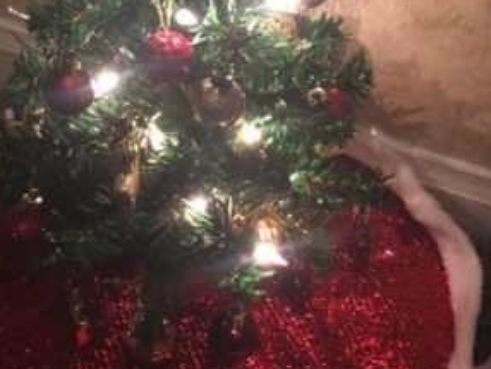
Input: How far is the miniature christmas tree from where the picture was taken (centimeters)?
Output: About 109.6 cm from the camera.
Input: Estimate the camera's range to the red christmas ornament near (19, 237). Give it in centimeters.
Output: Maybe 117.0 cm.
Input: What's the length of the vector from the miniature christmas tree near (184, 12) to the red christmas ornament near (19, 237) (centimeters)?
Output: roughly 25.0 cm
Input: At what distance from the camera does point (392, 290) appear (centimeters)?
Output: About 131.9 cm from the camera.
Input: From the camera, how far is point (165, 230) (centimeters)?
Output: Around 112.6 cm.
